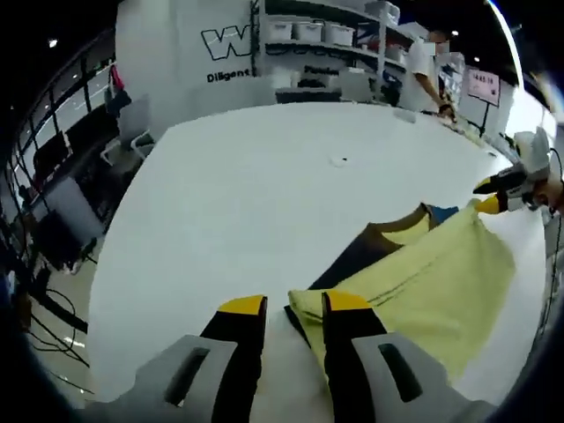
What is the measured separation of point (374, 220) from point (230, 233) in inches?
7.07

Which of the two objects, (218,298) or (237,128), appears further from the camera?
(237,128)

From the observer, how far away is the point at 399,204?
0.835ft

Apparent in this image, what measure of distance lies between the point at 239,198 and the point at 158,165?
19.6cm

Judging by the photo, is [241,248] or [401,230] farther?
[401,230]

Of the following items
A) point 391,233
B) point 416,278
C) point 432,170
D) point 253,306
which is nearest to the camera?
point 253,306

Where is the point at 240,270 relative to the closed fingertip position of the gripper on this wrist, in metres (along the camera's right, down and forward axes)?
(-0.042, 0.007, 0.046)

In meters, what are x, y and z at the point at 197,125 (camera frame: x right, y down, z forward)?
(-0.226, -0.220, 0.405)

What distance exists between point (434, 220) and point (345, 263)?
190 millimetres

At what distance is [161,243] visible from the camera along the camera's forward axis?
180 mm

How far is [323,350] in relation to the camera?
11.7cm

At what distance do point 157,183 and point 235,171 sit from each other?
0.134 m

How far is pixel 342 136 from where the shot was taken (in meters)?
0.407

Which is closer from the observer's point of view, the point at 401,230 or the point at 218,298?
the point at 218,298

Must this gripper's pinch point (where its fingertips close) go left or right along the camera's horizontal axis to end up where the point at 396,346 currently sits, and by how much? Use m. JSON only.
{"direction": "right", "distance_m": 0.046}

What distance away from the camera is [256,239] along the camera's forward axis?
0.645 feet

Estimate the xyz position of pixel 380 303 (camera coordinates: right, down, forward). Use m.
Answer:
(0.089, 0.087, 0.146)

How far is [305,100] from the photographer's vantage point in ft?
2.299

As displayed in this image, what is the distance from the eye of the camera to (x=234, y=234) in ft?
0.650

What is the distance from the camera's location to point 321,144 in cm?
35.9

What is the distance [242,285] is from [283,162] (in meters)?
0.206

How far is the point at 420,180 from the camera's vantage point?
0.319 metres

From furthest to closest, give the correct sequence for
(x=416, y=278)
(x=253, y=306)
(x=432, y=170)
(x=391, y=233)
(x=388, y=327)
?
(x=432, y=170)
(x=391, y=233)
(x=416, y=278)
(x=388, y=327)
(x=253, y=306)

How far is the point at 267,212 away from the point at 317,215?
0.200 ft

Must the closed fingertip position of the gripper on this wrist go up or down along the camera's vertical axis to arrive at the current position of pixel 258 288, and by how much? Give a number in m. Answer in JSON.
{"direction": "down", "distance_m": 0.020}

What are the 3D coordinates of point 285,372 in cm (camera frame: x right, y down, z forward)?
(0.0, 12.8, 10.8)

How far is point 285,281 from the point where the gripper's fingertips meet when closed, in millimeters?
45
